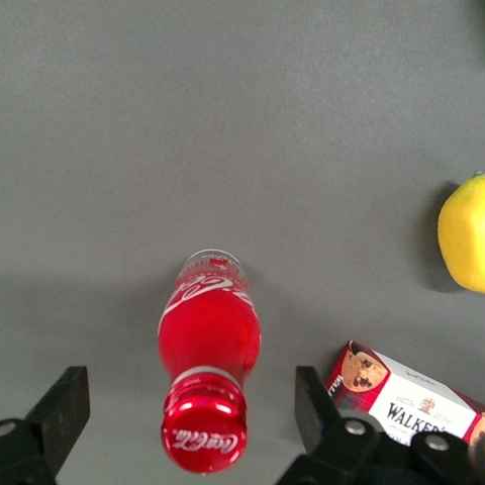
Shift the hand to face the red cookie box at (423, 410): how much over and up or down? right: 6.4 inches, then down: 3.3 inches
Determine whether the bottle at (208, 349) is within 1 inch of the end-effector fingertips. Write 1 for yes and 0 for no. 1
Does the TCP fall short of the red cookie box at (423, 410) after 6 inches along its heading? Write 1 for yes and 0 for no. 0
